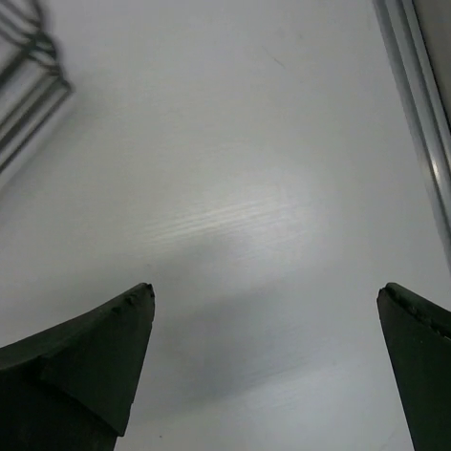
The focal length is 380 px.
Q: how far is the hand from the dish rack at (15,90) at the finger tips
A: 26.0 cm
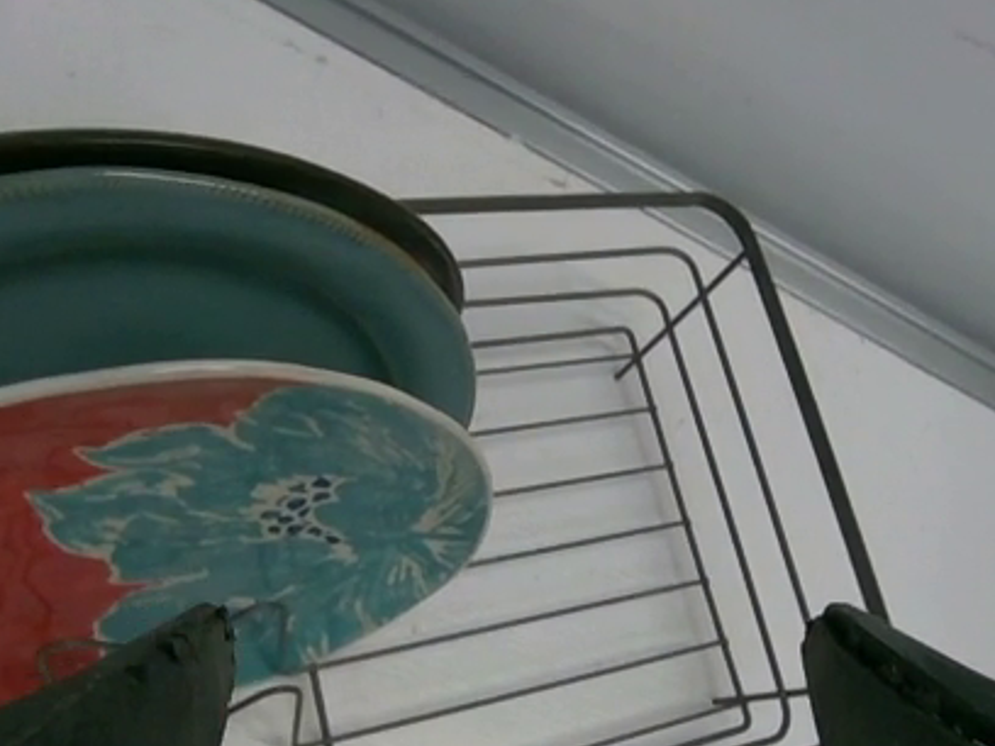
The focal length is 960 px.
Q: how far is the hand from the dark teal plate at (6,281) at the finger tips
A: 17.2 cm
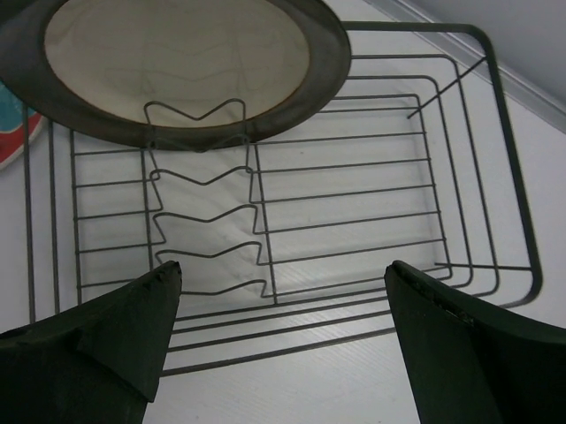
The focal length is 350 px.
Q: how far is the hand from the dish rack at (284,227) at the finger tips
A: 20.7 cm
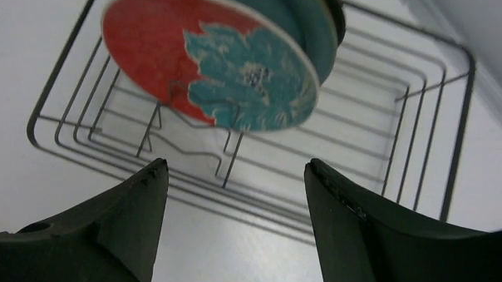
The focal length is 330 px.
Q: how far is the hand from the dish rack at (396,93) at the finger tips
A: 37.1 cm
